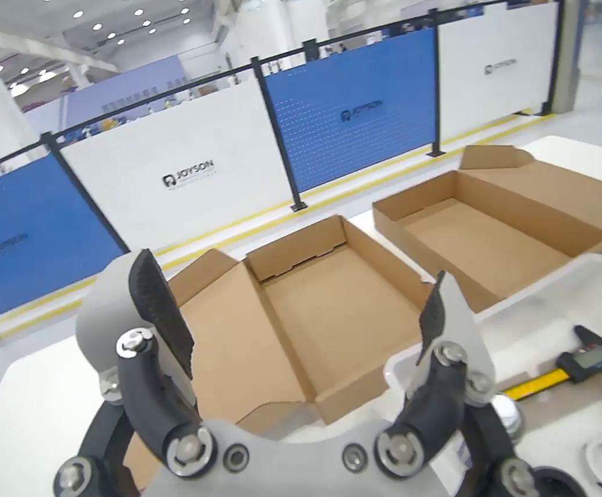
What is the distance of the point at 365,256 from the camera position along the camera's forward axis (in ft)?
1.756

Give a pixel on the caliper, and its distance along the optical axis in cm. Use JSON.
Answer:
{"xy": [570, 359], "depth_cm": 29.2}

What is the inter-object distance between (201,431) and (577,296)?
0.459 meters

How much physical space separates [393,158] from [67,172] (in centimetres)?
265.8

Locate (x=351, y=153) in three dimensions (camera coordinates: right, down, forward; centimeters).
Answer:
(45.4, -84.7, 252.4)

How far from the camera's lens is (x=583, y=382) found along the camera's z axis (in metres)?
0.281

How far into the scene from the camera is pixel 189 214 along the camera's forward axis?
7.508 ft

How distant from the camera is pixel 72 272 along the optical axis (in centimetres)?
218.7

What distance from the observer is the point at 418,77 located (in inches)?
94.52

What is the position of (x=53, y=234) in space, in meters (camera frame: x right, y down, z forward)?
(-1.833, -0.109, 2.014)

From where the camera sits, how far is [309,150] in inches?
93.08

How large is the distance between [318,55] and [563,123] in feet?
8.675

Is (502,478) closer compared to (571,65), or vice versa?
(502,478)

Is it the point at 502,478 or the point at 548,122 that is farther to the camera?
the point at 548,122

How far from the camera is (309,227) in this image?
0.555 m

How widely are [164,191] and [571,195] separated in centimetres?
228.1

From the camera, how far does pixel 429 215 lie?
60.2cm
